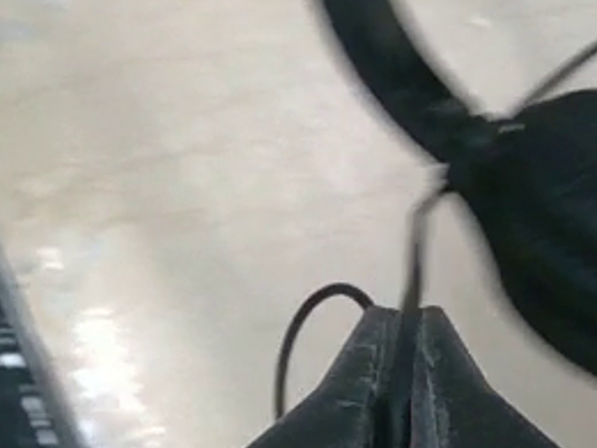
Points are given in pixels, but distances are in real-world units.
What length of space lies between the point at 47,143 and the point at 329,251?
0.13 metres

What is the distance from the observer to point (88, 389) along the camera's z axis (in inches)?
16.03

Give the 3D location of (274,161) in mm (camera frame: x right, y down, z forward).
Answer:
(-9, -25, 413)

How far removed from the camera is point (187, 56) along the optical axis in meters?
0.43

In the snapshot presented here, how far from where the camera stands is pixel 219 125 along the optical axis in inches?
16.58

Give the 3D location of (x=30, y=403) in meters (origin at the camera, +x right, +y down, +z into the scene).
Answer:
(-0.104, 0.071, 0.407)

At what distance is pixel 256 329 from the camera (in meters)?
0.40

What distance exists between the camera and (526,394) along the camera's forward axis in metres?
0.37

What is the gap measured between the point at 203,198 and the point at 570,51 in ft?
0.53

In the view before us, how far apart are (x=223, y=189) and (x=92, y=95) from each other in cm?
7.2

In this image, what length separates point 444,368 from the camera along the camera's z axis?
112 millimetres

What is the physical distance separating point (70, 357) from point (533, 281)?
0.27 m

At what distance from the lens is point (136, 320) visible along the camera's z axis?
0.41 metres

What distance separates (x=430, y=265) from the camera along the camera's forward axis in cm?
39.2

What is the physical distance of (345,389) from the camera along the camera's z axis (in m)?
0.11

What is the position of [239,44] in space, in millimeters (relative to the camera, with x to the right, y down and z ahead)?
(-23, -76, 427)

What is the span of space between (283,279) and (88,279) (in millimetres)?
80
